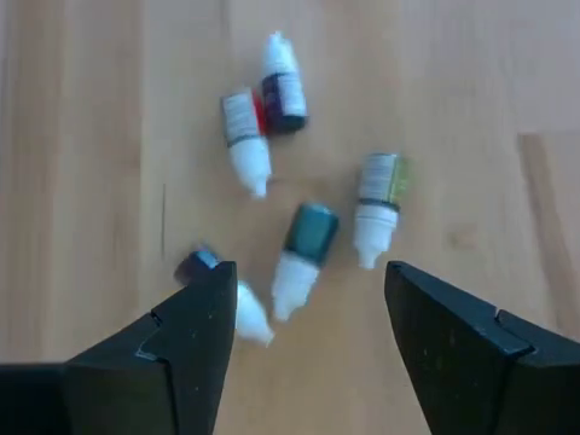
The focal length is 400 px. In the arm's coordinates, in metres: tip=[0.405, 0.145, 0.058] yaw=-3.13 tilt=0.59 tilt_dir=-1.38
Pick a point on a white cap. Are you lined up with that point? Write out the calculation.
White cap: at (297, 272)
Where the gripper would land: (326, 291)
Error right in the image ≈ -0.011 m
Error up in the image ≈ 0.007 m
Image right, in the arm's axes = (cos(yaw), sin(yaw)) = (cos(-3.13), sin(-3.13)) = (-1.000, -0.012)
Image up, in the arm's axes = (-sin(yaw), cos(yaw)) = (0.012, -1.000)
Move = error right · image right + error up · image up = -0.011 · (-1.000, -0.012) + 0.007 · (0.012, -1.000) = (0.011, -0.007) m
Goal = tip + move = (0.405, 0.145) + (0.011, -0.007) = (0.416, 0.138) m
Distance to move = √(0.011² + (-0.007)²) = 0.013 m
Lined up (within 0.02 m)? 0.013 < 0.02, so yes
